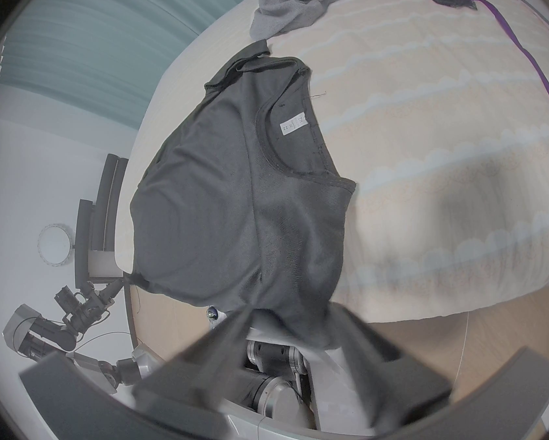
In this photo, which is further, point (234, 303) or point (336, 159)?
point (234, 303)

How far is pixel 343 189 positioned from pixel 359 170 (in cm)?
2.5

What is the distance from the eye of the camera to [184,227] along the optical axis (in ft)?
0.911

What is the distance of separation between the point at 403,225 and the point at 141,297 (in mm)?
2392

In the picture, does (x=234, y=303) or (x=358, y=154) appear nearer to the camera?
(x=358, y=154)

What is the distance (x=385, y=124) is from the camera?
0.410ft

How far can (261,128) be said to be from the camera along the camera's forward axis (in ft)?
0.651

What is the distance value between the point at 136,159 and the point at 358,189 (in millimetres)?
913

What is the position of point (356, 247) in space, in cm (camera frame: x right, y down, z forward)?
(6.8, 2.3, 13.1)

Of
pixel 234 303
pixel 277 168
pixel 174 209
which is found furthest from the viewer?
pixel 174 209

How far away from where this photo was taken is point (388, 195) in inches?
4.72

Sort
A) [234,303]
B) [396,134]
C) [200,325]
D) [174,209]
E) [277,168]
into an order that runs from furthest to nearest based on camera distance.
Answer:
[200,325]
[174,209]
[234,303]
[277,168]
[396,134]

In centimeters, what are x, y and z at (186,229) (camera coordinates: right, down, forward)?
(-15.1, 1.7, 27.3)

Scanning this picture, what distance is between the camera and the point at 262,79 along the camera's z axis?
221 millimetres

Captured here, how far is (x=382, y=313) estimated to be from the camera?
4.67 inches

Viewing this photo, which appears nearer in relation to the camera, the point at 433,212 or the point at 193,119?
the point at 433,212

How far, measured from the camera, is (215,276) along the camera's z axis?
21.7 centimetres

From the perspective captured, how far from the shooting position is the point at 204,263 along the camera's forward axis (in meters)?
0.233

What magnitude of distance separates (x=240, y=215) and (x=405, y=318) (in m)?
0.202

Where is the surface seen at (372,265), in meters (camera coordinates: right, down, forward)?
(0.079, 0.037, 0.122)

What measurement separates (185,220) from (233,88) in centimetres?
25.1

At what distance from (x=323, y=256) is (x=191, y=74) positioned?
732mm

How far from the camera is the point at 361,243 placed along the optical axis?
0.128 metres
